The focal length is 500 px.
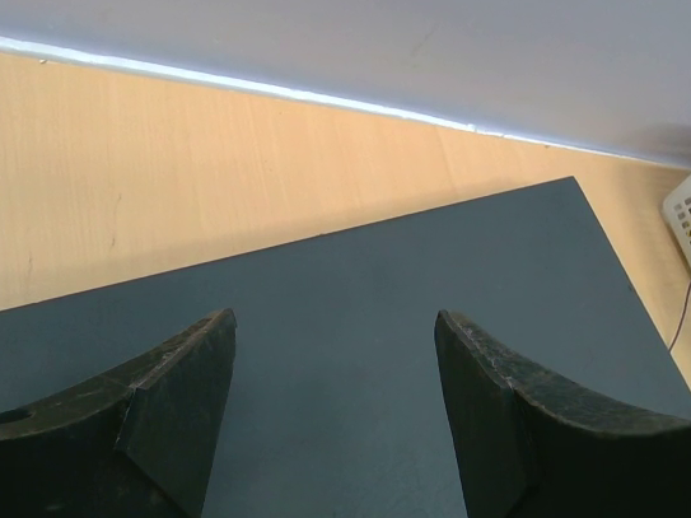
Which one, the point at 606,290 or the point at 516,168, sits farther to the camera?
the point at 516,168

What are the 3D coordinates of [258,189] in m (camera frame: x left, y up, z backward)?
(0.052, 0.042, -0.301)

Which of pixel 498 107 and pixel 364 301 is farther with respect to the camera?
pixel 498 107

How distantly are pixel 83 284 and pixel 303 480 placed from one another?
0.443 feet

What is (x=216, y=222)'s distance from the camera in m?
0.28

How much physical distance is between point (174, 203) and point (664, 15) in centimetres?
36.8

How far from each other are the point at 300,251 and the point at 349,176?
0.373 ft

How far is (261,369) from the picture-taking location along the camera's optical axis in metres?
0.21

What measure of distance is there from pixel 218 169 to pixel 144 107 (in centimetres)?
5.3

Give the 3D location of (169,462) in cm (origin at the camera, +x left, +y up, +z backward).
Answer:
(3.5, -4.1, -9.9)

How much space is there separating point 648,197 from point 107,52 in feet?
1.78

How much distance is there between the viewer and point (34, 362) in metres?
0.17

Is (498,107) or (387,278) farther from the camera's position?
(498,107)

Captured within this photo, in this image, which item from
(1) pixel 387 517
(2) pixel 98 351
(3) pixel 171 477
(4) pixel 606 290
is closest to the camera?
(3) pixel 171 477

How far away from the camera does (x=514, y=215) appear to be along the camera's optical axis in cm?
33.9

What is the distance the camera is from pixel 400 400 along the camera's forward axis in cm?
23.9

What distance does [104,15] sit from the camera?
268 millimetres

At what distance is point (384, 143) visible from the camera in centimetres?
37.1

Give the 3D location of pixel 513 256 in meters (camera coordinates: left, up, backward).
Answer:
(-0.109, 0.002, -0.322)

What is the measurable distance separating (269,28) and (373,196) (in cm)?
12.4

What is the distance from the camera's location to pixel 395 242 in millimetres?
276

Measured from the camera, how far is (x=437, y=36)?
0.34 m

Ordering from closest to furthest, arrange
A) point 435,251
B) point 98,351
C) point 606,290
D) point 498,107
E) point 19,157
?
point 98,351, point 19,157, point 435,251, point 606,290, point 498,107
